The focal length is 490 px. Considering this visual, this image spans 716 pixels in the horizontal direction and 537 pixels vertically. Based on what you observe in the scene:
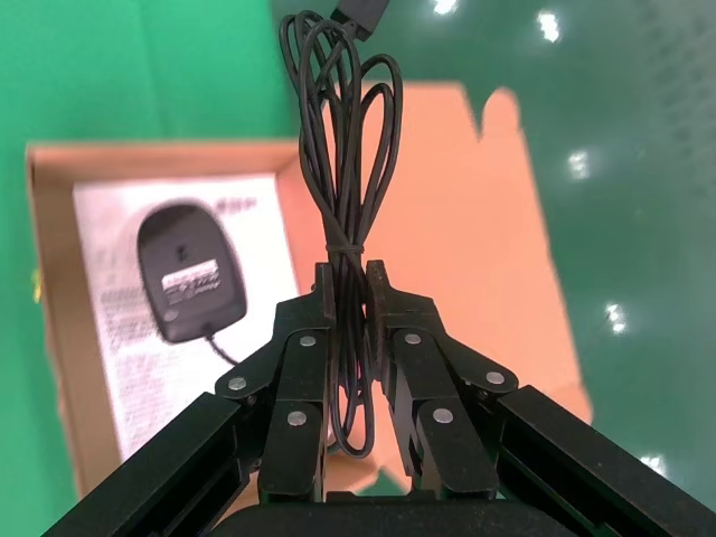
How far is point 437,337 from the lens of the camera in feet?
0.387

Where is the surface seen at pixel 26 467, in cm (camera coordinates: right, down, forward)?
(-19.2, 11.5, 26.4)

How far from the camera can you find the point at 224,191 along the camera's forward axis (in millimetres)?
375

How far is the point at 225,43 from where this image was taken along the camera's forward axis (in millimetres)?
407

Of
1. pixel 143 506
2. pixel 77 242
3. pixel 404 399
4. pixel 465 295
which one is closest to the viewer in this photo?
pixel 143 506

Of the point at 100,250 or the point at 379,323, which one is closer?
the point at 379,323

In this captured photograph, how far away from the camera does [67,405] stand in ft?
0.917

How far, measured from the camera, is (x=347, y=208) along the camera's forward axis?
148 mm

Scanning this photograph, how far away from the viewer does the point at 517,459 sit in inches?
3.75

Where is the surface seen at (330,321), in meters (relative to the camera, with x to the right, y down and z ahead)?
(-0.007, 0.013, 0.123)

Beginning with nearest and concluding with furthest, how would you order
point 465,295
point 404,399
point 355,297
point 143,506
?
1. point 143,506
2. point 404,399
3. point 355,297
4. point 465,295

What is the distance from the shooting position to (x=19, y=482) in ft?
0.856

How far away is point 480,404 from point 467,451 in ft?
0.069

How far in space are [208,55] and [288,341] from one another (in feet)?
1.168

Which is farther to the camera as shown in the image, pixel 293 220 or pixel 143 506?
pixel 293 220

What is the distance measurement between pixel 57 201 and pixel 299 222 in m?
0.170

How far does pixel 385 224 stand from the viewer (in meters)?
0.386

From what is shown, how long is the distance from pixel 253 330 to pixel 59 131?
0.192 meters

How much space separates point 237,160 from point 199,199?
0.140ft

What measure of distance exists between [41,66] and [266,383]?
331 mm

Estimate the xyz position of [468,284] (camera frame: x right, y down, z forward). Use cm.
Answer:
(9.2, 1.4, 42.2)

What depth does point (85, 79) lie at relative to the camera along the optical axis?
12.97 inches

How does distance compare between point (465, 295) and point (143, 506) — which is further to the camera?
point (465, 295)
